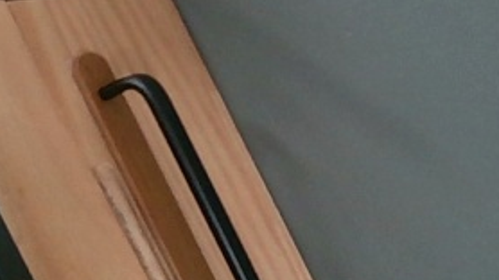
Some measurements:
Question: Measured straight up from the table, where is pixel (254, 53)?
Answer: about 0 millimetres

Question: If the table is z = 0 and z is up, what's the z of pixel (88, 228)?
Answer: about 194 millimetres

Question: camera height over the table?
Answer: about 443 millimetres

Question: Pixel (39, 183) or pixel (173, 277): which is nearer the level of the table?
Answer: pixel (173, 277)

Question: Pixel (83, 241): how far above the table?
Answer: about 201 millimetres

